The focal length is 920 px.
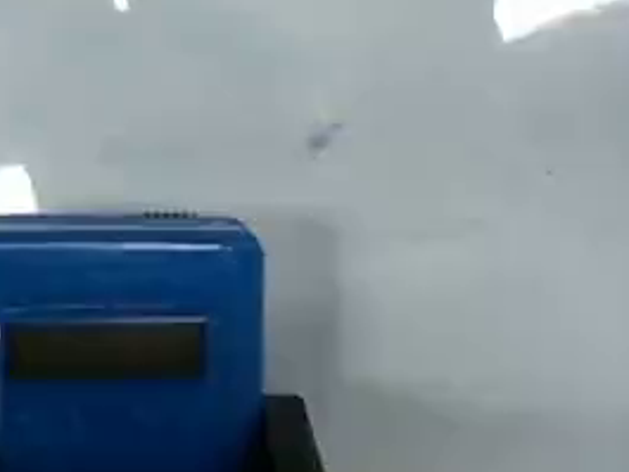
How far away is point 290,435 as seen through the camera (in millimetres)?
138

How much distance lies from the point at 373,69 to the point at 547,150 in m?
0.033

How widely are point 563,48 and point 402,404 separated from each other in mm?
70

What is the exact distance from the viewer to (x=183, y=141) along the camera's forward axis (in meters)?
0.176

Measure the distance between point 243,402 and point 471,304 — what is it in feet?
0.165

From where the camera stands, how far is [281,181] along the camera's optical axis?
0.175 metres

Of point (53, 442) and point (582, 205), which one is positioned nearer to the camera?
point (53, 442)

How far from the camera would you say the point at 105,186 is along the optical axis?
17.8 centimetres

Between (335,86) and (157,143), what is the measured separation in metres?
0.036

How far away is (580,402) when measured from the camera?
17.3cm

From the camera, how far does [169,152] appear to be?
0.579ft

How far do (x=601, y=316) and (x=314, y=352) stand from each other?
0.164 feet

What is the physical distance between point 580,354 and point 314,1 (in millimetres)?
78

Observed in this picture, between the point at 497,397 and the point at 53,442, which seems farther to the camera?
the point at 497,397

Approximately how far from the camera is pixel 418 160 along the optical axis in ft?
0.566

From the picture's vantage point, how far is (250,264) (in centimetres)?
14.2

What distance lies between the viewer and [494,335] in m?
0.174

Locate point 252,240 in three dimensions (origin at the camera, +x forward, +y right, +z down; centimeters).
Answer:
(14.3, -1.0, 0.1)

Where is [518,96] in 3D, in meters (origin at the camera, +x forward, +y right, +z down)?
(0.170, 0.036, -0.025)

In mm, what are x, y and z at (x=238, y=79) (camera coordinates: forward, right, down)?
(174, -14, -30)
